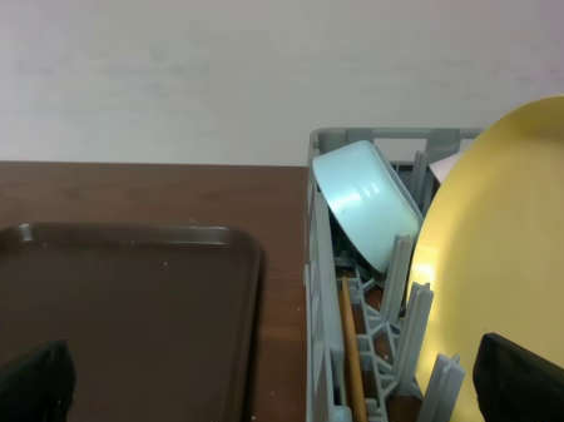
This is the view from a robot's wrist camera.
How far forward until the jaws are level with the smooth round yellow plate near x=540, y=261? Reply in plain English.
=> The smooth round yellow plate near x=540, y=261 lies ahead of the gripper tips, along the gripper axis, by 124 mm.
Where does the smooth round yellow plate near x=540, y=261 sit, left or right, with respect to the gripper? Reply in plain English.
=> Relative to my fingers, the smooth round yellow plate near x=540, y=261 is on my right.
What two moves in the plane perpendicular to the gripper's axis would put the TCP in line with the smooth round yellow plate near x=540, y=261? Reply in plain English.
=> In the gripper's frame, pointing the fingers straight at the smooth round yellow plate near x=540, y=261 calls for a shift of 152 mm to the right and 41 mm down.
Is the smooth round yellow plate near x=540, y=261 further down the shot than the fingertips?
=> No.
